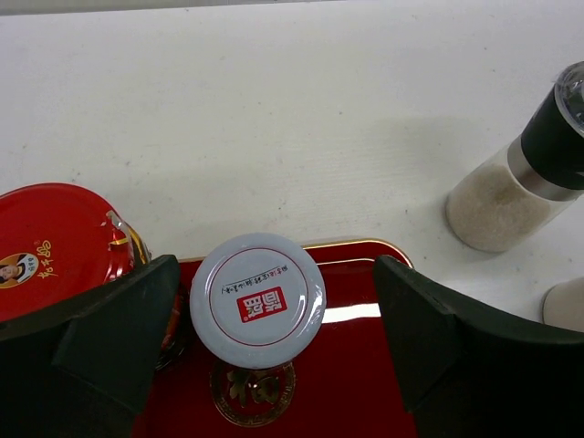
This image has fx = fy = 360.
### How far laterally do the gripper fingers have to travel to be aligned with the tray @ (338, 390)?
1.5in right.

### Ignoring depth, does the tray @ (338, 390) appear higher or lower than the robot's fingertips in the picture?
Lower.

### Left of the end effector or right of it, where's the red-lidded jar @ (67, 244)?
Left.

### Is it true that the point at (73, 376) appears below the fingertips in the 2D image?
Yes.

